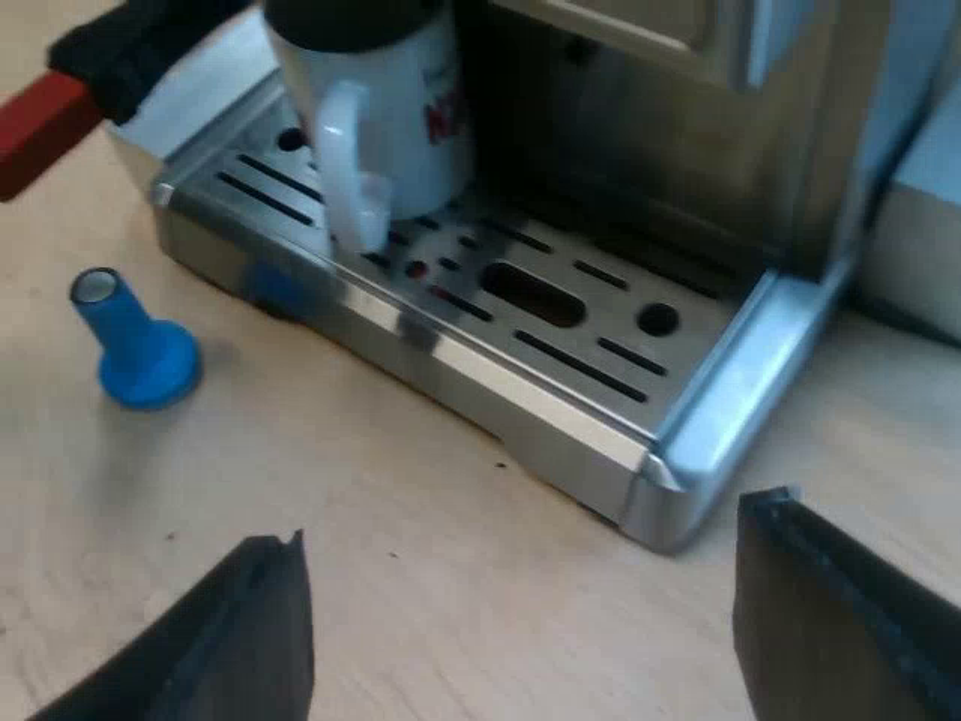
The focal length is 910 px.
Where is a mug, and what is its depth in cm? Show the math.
Pixel: (383, 113)
Endpoints: (304, 129), (464, 105)
Apparent span = √((464 − 304)² + (129 − 105)²) = 162 px
Physical span ≈ 7.3 cm
Depth = focal length × physical span ÷ apparent span = 910 × 7.3 ÷ 162 = 41.0 cm
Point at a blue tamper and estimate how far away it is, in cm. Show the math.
Pixel: (135, 346)
Endpoints: (69, 298), (185, 394)
Apparent span = √((185 − 69)² + (394 − 298)²) = 151 px
Physical span ≈ 7.2 cm
Depth = focal length × physical span ÷ apparent span = 910 × 7.2 ÷ 151 = 43.4 cm
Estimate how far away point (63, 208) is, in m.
0.551
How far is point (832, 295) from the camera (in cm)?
41.6
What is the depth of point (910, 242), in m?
0.423
